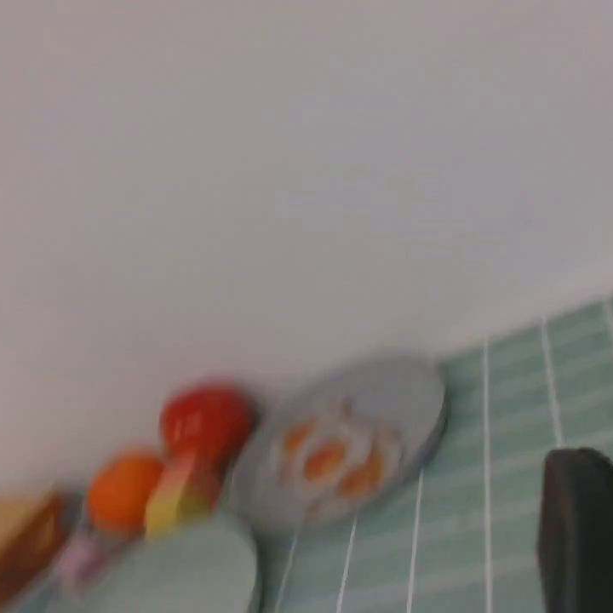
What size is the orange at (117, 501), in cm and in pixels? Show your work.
True span ≈ 6.7 cm
Edge pixels: (108, 530), (135, 451)
Span in pixels = sqrt((135 - 108)^2 + (530 - 451)^2) = 83 px
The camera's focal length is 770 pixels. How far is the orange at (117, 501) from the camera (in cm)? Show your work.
Distance from the camera = focal length * true span / span in pixels = 770 * 6.7 / 83 = 62.2 cm
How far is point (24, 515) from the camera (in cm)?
67.1
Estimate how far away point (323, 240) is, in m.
0.591
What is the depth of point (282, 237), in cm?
59.6
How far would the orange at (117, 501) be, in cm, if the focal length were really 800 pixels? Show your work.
Distance from the camera = focal length * true span / span in pixels = 800 * 6.7 / 83 = 64.6 cm
